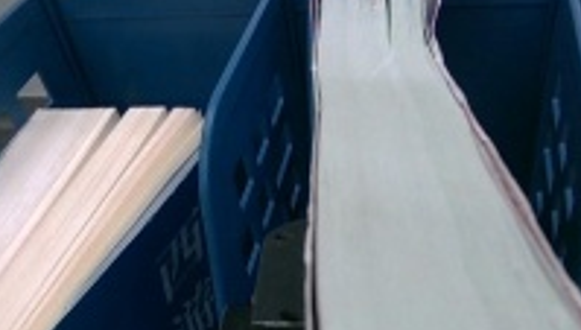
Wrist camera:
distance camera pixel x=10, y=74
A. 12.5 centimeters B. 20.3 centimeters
B
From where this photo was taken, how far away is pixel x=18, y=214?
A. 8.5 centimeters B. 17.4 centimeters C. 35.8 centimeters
B
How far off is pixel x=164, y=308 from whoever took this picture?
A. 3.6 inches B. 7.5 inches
B
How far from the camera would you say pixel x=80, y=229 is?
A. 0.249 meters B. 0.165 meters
B
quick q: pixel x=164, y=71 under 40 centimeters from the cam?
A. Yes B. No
A
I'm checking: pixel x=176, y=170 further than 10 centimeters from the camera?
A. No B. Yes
B
